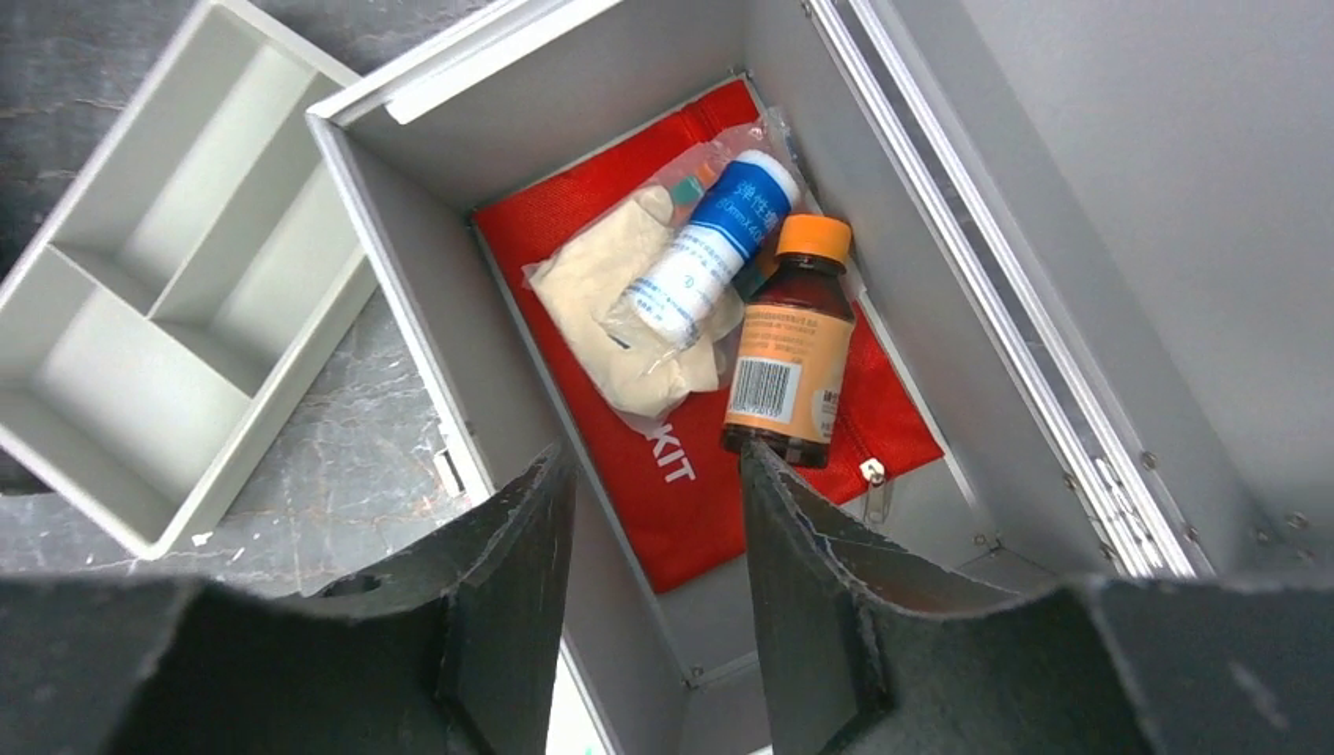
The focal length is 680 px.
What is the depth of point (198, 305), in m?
0.329
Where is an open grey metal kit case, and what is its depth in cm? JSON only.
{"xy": [472, 331], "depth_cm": 25.3}
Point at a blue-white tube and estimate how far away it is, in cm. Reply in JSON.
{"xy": [711, 236], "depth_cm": 26.2}
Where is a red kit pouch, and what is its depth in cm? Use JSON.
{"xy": [692, 488], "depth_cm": 29.8}
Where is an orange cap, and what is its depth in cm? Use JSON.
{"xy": [815, 238], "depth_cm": 26.7}
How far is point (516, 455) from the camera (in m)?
0.234
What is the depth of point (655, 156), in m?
0.306
